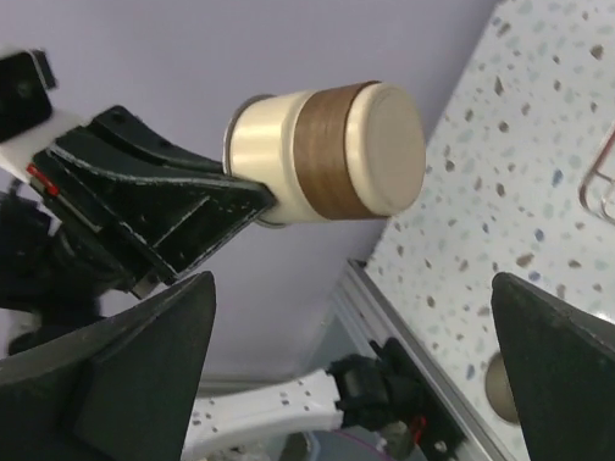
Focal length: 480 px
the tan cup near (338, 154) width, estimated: 0.062 m
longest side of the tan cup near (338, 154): 0.102 m
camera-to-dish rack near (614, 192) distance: 0.526 m
